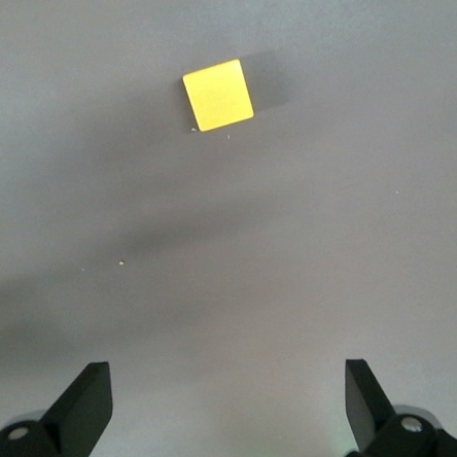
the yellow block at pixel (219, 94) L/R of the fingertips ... Left
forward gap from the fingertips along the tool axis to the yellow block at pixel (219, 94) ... 19.7 cm
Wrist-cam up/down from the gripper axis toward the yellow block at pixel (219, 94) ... Up
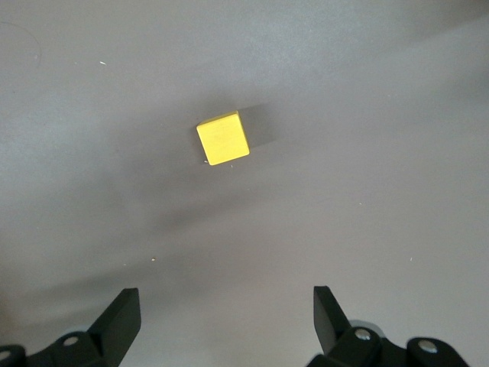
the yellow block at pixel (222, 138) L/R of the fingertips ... Left
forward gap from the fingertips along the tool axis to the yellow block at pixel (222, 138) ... 19.2 cm
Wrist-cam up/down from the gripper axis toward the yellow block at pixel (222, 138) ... Up
